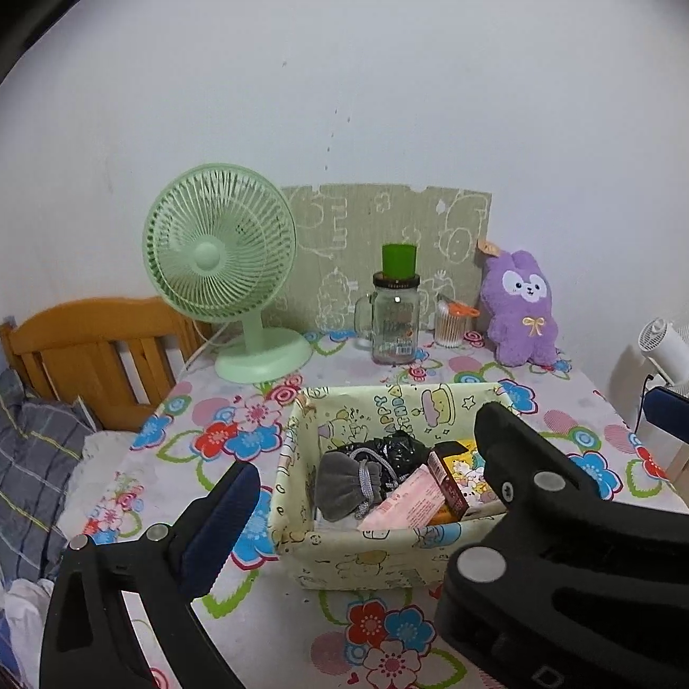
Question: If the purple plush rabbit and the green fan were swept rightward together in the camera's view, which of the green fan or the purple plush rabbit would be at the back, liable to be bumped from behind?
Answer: the green fan

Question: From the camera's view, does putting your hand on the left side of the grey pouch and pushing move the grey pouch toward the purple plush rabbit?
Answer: yes

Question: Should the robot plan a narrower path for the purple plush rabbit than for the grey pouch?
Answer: no

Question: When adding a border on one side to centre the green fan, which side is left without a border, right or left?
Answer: right

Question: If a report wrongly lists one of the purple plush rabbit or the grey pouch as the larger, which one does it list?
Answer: the grey pouch

